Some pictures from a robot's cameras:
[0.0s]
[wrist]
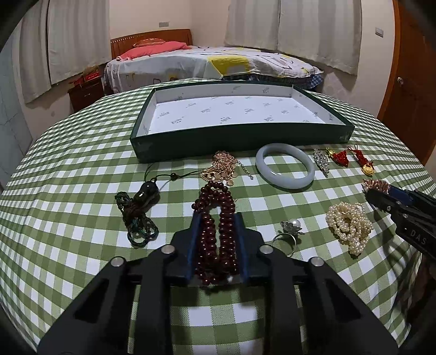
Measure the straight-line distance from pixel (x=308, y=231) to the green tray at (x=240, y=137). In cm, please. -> 11.9 centimeters.
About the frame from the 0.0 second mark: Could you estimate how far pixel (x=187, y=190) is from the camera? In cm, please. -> 15.4 centimeters.
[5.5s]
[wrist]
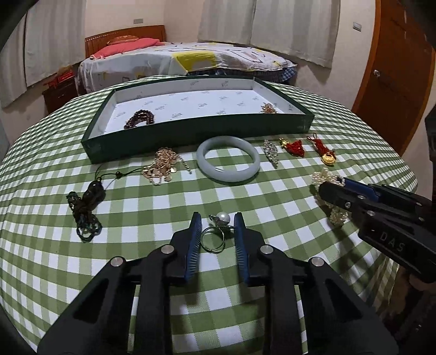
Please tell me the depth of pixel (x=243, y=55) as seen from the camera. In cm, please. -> 89.2 centimeters.
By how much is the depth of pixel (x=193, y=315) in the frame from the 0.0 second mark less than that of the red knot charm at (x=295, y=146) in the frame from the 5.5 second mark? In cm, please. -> 12.1 centimeters.
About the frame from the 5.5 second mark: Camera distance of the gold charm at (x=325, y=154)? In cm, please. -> 20.1 centimeters.
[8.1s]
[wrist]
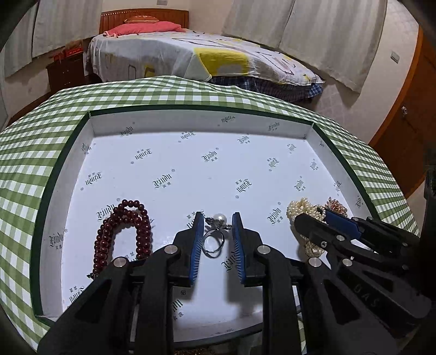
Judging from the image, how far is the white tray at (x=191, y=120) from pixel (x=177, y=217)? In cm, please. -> 12.1 centimeters.
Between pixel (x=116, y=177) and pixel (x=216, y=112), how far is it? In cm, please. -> 13.6 centimeters.
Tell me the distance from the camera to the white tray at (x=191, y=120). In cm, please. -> 19.5 centimeters.
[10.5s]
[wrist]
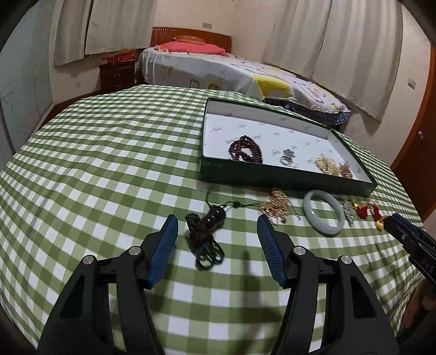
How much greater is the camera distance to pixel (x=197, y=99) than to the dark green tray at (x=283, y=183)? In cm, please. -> 21.0 centimeters.
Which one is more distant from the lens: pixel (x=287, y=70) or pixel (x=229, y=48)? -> Pixel (x=229, y=48).
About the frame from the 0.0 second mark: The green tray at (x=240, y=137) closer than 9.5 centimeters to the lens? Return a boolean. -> False
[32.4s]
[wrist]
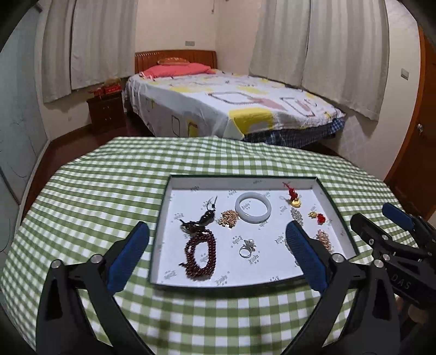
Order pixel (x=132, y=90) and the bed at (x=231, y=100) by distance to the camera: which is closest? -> The bed at (x=231, y=100).
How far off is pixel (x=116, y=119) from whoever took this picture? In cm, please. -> 174.2 centimeters.
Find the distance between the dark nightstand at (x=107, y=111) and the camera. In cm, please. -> 160.5 centimeters.
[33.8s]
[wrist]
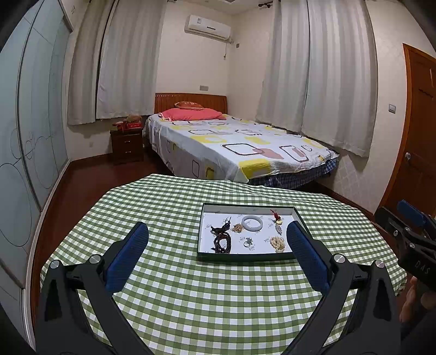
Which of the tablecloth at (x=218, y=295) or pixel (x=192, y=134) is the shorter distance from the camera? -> The tablecloth at (x=218, y=295).
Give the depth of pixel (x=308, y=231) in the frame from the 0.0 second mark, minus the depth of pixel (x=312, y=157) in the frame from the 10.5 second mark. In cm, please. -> -16.3 centimeters.
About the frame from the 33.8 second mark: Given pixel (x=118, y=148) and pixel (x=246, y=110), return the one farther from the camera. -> Pixel (x=246, y=110).
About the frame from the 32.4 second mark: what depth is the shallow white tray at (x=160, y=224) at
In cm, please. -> 25.0 centimeters.
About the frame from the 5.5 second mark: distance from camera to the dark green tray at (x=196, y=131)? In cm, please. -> 18.6 centimeters.
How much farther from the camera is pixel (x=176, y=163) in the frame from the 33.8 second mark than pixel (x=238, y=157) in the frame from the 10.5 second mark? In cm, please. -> 121.2 centimeters.
